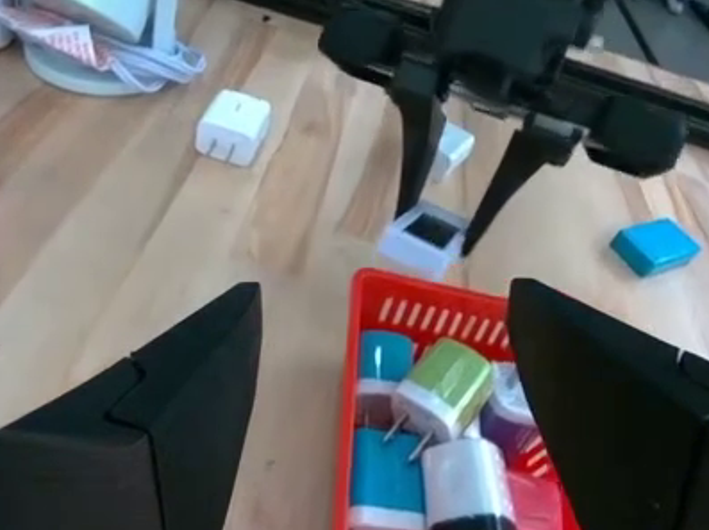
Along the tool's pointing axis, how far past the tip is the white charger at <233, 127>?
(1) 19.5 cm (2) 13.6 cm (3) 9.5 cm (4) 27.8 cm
(4) 27.8 cm
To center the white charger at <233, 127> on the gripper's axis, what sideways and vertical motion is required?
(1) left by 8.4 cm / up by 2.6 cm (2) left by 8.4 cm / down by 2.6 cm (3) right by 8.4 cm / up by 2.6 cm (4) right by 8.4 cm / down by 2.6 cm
(2) left by 8.4 cm / down by 2.6 cm
